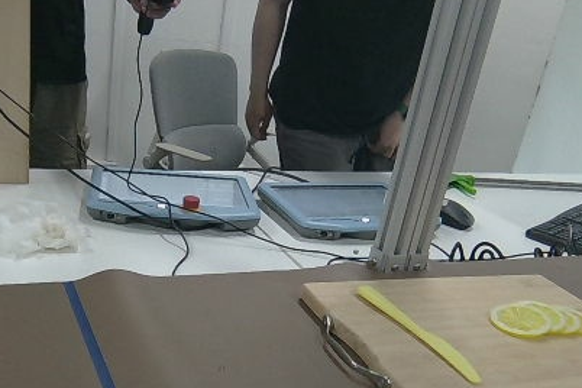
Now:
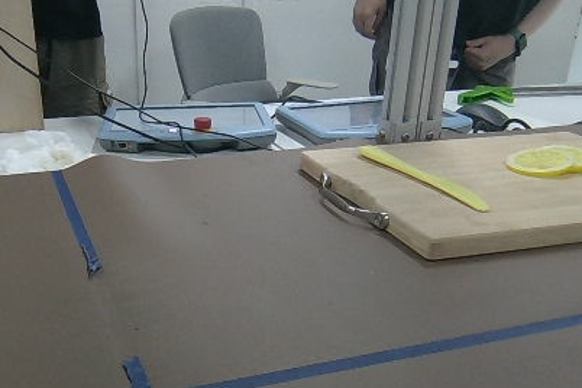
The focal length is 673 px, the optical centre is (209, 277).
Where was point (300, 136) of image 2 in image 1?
[280, 218]
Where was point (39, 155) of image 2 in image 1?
[32, 228]
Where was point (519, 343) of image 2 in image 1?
out of view
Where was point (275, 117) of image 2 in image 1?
[256, 192]
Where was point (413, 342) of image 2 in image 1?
out of view
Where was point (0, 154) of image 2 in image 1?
out of view
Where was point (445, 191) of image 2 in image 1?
[439, 353]
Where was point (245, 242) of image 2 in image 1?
out of view
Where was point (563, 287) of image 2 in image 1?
out of view
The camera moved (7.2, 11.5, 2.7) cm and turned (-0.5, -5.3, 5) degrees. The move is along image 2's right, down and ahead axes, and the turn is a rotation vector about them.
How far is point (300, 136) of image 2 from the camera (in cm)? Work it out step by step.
In image 1: (280, 218)
Lens distortion: small
Corrected for the turn = (280, 218) rotated by (0.5, 5.3, -5) degrees = (338, 202)
Shift in y = 202 - 136 = 66 px
Pixels from centre = 202 - 277 = -75 px
Depth = (focal length * move down - pixels from centre * move ahead) / shift = (673 * 11.5 - (-75) * 2.7) / 66 = (7739.5 - (-202.5)) / 66 = 7942 / 66 = 120.3 cm
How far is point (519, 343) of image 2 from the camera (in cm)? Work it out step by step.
In image 1: out of view, so can't triangulate
Estimated depth: about 38.6 cm
